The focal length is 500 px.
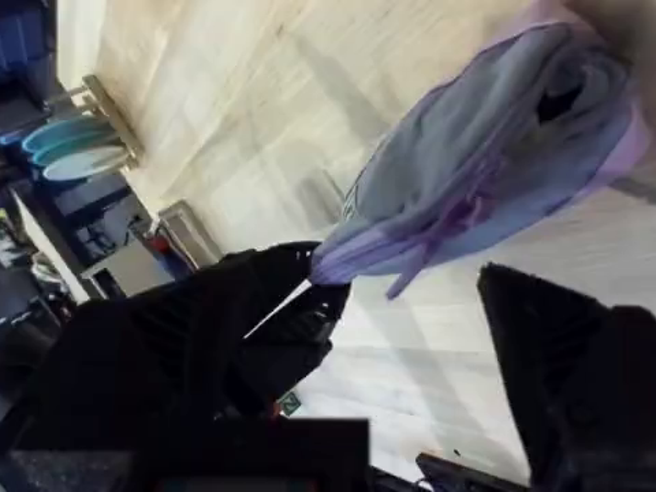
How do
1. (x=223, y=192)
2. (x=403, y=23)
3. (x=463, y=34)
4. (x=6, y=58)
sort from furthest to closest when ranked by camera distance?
1. (x=6, y=58)
2. (x=223, y=192)
3. (x=403, y=23)
4. (x=463, y=34)

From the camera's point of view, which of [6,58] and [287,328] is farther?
[6,58]

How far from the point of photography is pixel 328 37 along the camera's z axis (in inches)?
12.65

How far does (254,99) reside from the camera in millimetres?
432

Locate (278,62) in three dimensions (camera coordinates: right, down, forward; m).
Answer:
(-0.037, -0.138, 0.377)

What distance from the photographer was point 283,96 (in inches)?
15.67

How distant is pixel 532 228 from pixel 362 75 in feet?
0.467

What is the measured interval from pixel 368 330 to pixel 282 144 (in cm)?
21.3

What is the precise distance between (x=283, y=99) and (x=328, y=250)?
183 millimetres

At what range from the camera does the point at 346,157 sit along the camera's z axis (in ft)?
1.250

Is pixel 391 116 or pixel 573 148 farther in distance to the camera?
pixel 391 116

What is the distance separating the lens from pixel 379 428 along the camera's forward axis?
0.678 m

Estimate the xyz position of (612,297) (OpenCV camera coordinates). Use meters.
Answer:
(0.158, 0.028, 0.267)

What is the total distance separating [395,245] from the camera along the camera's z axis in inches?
8.65

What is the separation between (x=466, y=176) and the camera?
186 mm

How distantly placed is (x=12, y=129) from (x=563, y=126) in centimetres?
588.6

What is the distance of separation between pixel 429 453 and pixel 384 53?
1.558 ft

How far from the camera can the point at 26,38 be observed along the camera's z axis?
3507 millimetres

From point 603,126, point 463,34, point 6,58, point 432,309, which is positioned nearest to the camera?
point 603,126

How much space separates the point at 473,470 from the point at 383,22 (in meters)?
0.452

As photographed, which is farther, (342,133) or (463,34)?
(342,133)

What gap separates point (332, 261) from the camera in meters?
0.265

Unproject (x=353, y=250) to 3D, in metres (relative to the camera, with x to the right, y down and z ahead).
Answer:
(0.012, 0.002, 0.244)
